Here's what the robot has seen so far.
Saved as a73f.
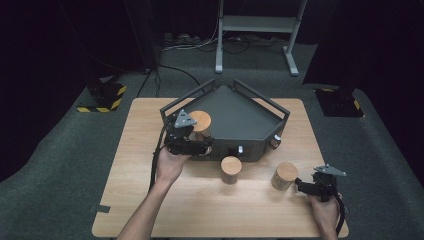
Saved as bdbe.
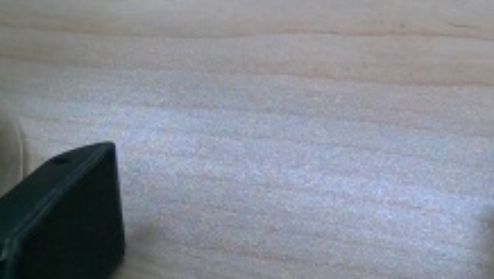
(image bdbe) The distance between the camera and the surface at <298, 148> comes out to 4.4in.
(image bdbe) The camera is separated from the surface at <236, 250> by 4.0in.
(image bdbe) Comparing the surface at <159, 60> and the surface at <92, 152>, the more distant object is the surface at <159, 60>.
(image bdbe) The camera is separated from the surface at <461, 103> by 4.5in.
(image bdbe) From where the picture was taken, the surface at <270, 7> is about 5.2in away.
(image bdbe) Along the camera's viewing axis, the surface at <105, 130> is 4.6in out.
